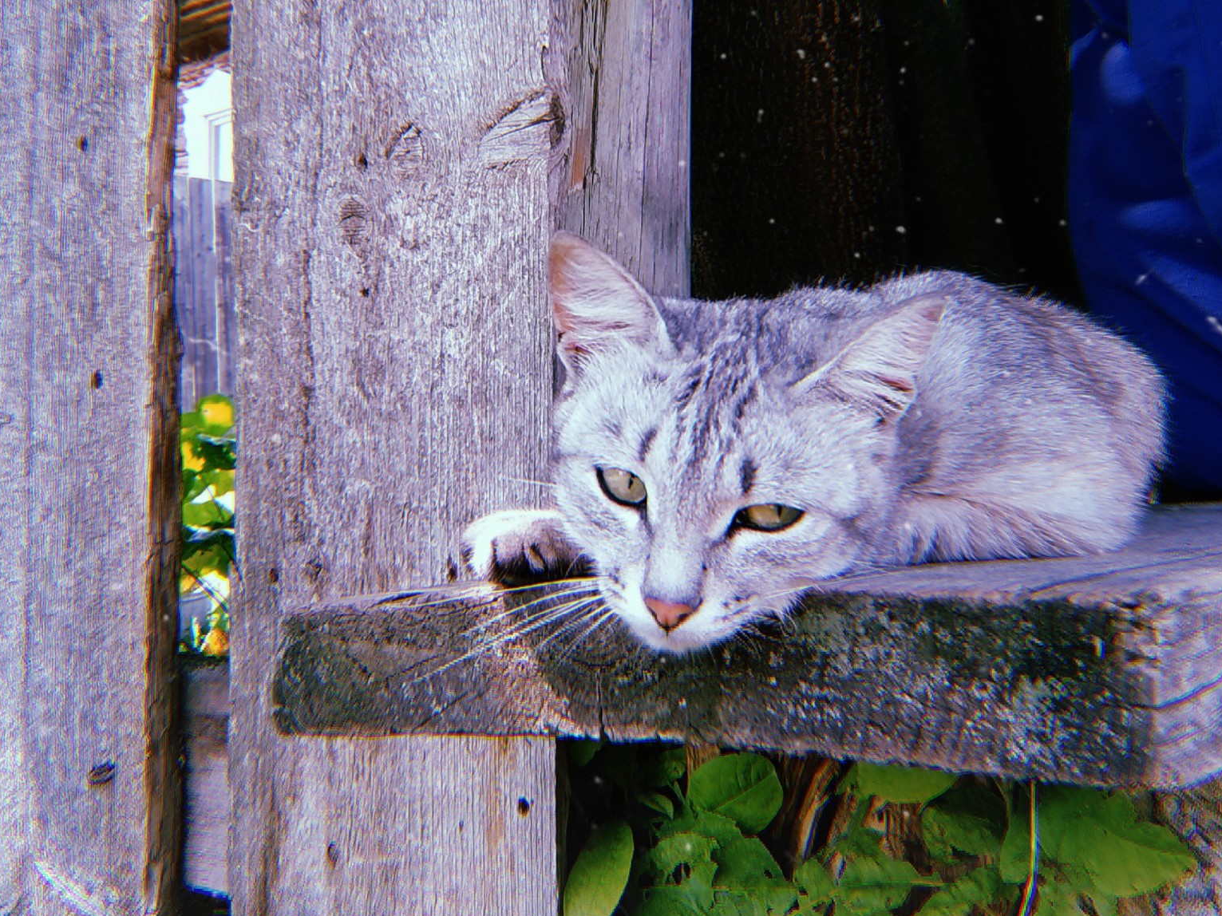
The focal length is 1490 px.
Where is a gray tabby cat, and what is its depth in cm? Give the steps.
Position in the image: (817, 444)
Edges: (464, 536), (1157, 412)
Size in pixels = √((1157 - 464)² + (536 - 412)²) = 704 px
Actual size ≈ 27.3 cm
Depth = focal length · actual size / size in pixels = 1490 · 27.3 / 704 = 57.8 cm
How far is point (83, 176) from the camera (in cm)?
69.4
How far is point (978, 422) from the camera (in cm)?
61.4
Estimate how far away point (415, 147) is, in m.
0.621
